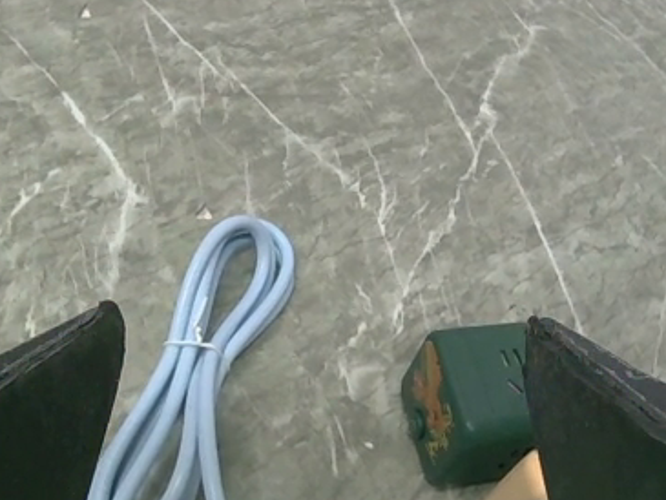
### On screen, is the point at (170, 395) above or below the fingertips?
Below

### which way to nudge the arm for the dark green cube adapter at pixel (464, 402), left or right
Right

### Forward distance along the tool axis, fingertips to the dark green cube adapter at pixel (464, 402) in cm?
5.9 cm

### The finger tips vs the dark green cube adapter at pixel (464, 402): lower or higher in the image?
Higher

